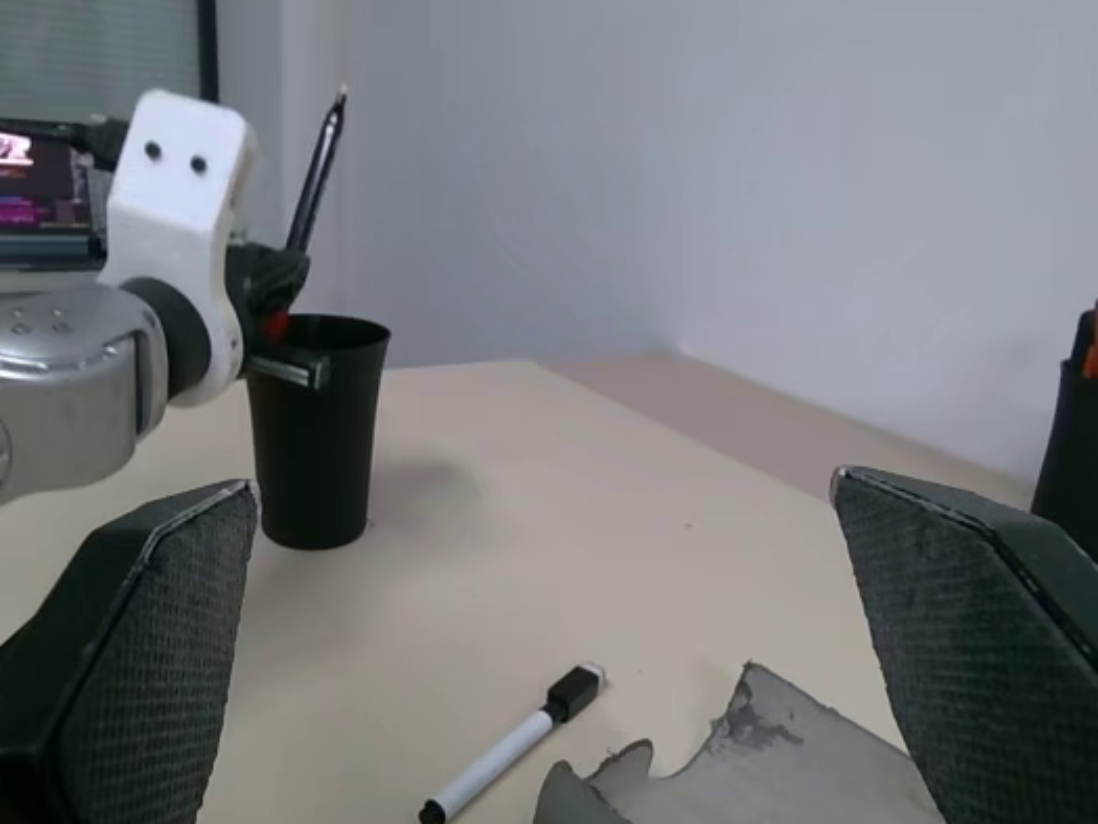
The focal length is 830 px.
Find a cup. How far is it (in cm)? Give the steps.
Position in the image: (314, 452)
Edge pixels: (252, 424), (372, 439)
Size in pixels = √((372 - 252)² + (439 - 424)²) = 121 px
Actual size ≈ 6.2 cm
Depth = focal length · actual size / size in pixels = 830 · 6.2 / 121 = 42.5 cm
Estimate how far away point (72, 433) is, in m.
0.259
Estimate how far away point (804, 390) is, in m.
0.774
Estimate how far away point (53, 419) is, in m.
0.252
